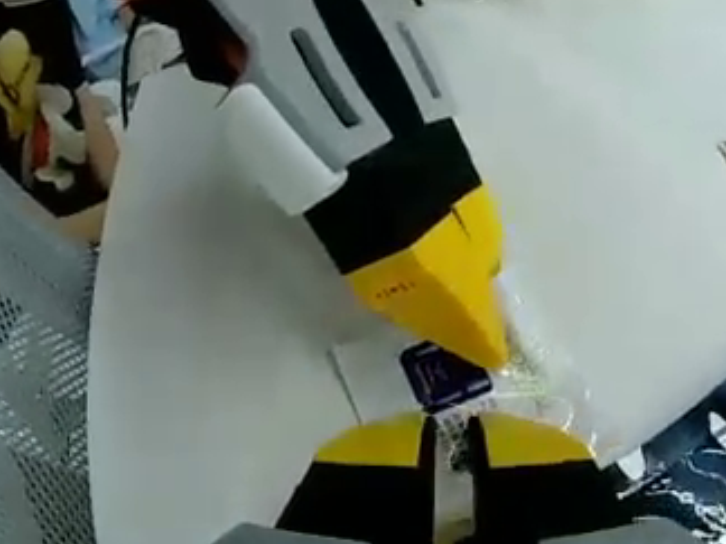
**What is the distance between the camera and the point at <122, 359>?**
about 159mm

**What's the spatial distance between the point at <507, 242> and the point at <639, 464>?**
about 95mm

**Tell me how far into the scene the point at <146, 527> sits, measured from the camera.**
about 117mm

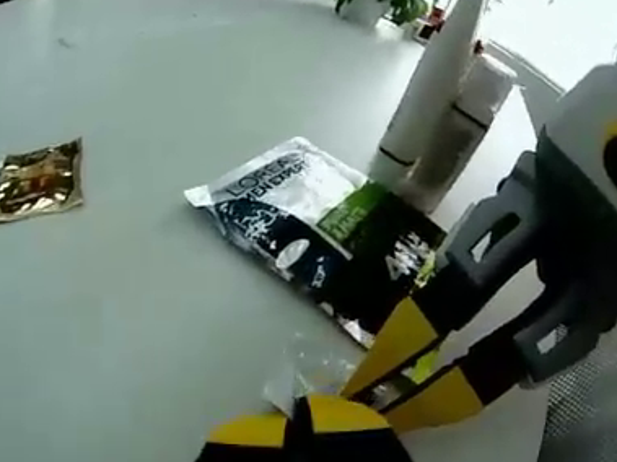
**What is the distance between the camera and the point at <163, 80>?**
about 279mm

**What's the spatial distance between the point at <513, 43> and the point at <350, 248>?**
about 2442mm

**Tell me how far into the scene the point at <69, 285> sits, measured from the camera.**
about 125mm

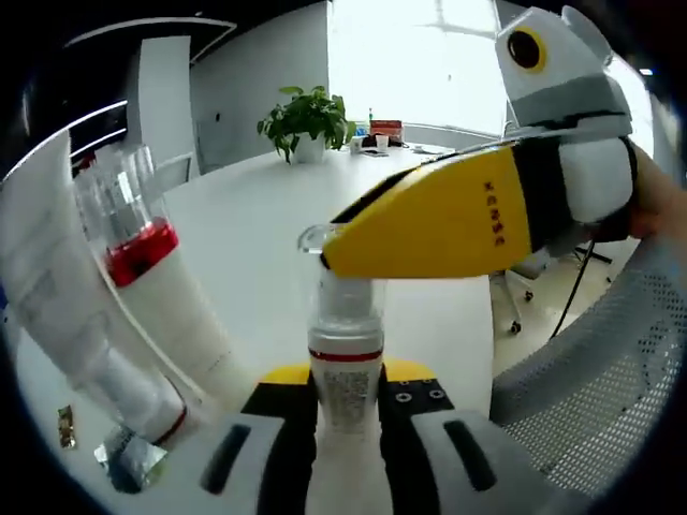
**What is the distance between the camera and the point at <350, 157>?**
about 895mm

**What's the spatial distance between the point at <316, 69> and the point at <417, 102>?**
about 1112mm

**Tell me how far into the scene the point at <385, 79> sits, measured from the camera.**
about 1669mm

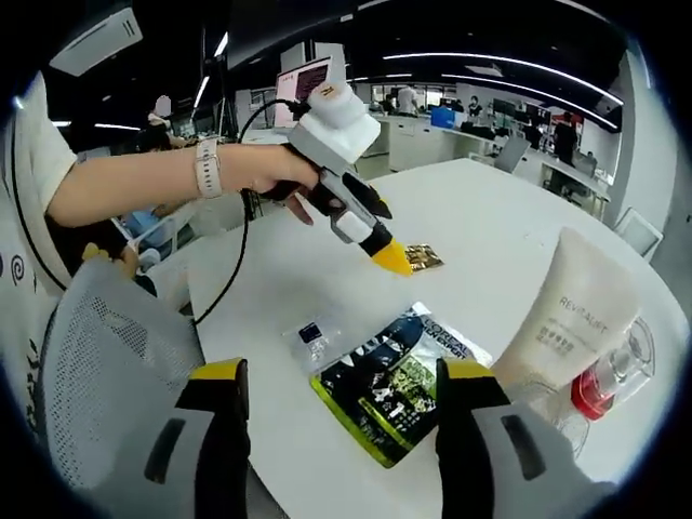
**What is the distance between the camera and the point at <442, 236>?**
about 387mm

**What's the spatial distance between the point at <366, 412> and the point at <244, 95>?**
about 5709mm

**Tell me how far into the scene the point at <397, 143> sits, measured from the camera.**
about 2597mm

